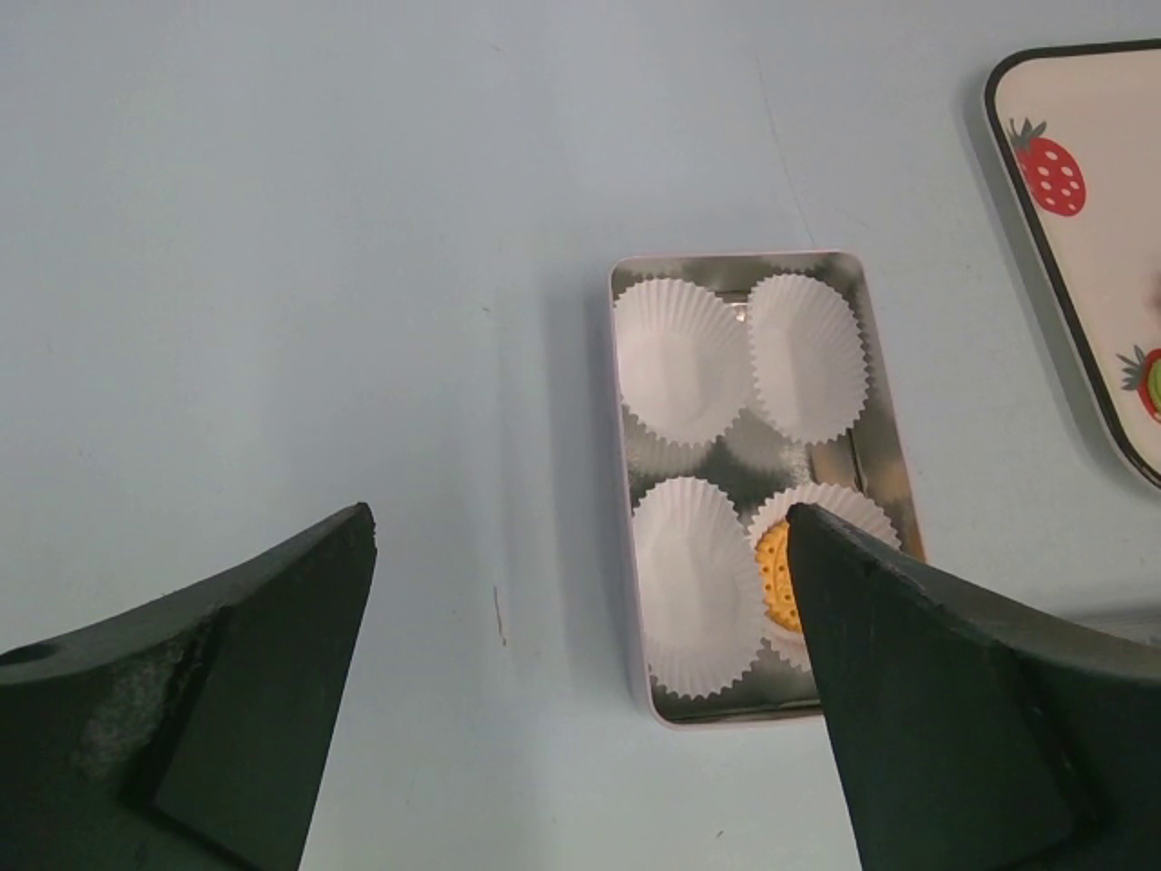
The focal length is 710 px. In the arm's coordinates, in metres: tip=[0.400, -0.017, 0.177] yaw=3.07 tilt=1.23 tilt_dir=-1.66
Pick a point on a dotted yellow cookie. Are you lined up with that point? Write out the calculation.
Dotted yellow cookie: at (771, 545)
Going straight down, the gripper lands at: (569, 614)
Offset right in the image ≈ 0.086 m
Offset up in the image ≈ 0.027 m
Image right, in the arm's axes = (cos(yaw), sin(yaw)) = (cos(3.07), sin(3.07)) = (-0.997, 0.072)
Image up, in the arm's axes = (-sin(yaw), cos(yaw)) = (-0.072, -0.997)
Move = offset right · image right + offset up · image up = 0.086 · (-0.997, 0.072) + 0.027 · (-0.072, -0.997) = (-0.088, -0.021) m
Target = tip + move = (0.400, -0.017) + (-0.088, -0.021) = (0.312, -0.038) m
Distance to move = √((-0.088)² + (-0.021)²) = 0.090 m
Lined up (within 0.02 m)? 0.090 ≥ 0.02, so no
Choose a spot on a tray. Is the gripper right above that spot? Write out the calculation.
Tray: at (864, 461)
Going straight down, the gripper lands at: (569, 614)
Offset right in the image ≈ 0.128 m
Offset up in the image ≈ 0.061 m
Image right, in the arm's axes = (cos(yaw), sin(yaw)) = (cos(3.07), sin(3.07)) = (-0.997, 0.072)
Image up, in the arm's axes = (-sin(yaw), cos(yaw)) = (-0.072, -0.997)
Move = offset right · image right + offset up · image up = 0.128 · (-0.997, 0.072) + 0.061 · (-0.072, -0.997) = (-0.132, -0.052) m
Target = tip + move = (0.400, -0.017) + (-0.132, -0.052) = (0.268, -0.069) m
Distance to move = √((-0.132)² + (-0.052)²) = 0.142 m
Lined up (within 0.02 m)? 0.142 ≥ 0.02, so no
